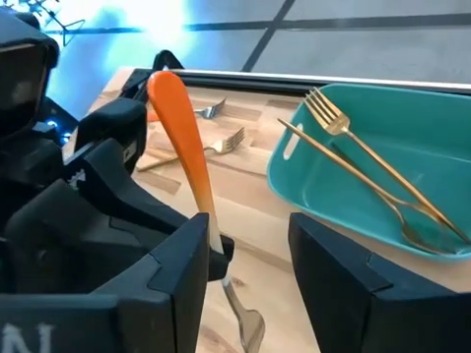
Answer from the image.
- Which side of centre would the thin red-orange-handled utensil at pixel 161,92 appear on in a copy of this photo wrongly mirrored left-to-right once, left or right?
[1] right [2] left
- 1
- Ignoring the half of the frame that the part of the teal tray at pixel 456,141 is missing from, which half remains to look at, left or right?
[1] left [2] right
- 2
- I want a half-size crop that excludes the thin red-orange-handled utensil at pixel 161,92. Which half do I discard, right or left?
[1] left [2] right
- 1
- For a time-of-flight sensor at the lens, would the thin red-orange-handled utensil at pixel 161,92 or the gold fork at pixel 224,146 return its echo earlier? Select the thin red-orange-handled utensil at pixel 161,92 or the gold fork at pixel 224,146.
[1] the thin red-orange-handled utensil [2] the gold fork
- 1
